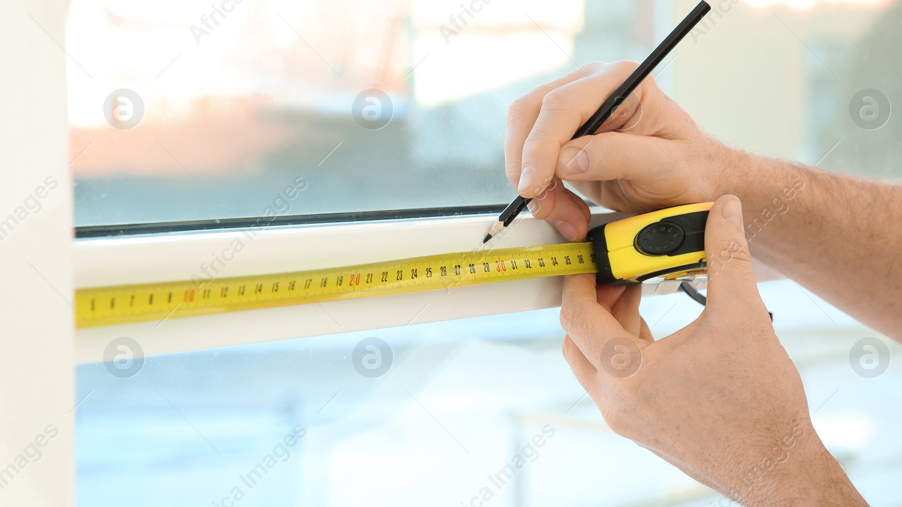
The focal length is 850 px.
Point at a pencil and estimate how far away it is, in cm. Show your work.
Location: (613, 103)
Opposite edges: (483, 240), (706, 2)
Apparent size = sqrt((706 - 483)**2 + (240 - 2)**2) = 326 px
Physical size ~ 19.1 cm
Depth = focal length * physical size / apparent size = 850 * 19.1 / 326 = 49.8 cm
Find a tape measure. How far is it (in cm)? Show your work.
Location: (424, 273)
Opposite edges: (76, 308), (702, 238)
Apparent size = sqrt((702 - 76)**2 + (308 - 238)**2) = 630 px
Physical size ~ 36.1 cm
Depth = focal length * physical size / apparent size = 850 * 36.1 / 630 = 48.7 cm
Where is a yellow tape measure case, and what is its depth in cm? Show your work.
Location: (651, 245)
Opposite edges: (594, 260), (704, 232)
Apparent size = sqrt((704 - 594)**2 + (260 - 232)**2) = 114 px
Physical size ~ 6.6 cm
Depth = focal length * physical size / apparent size = 850 * 6.6 / 114 = 49.2 cm
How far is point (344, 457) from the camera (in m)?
0.658
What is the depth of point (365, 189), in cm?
57.2
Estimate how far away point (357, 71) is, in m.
0.567
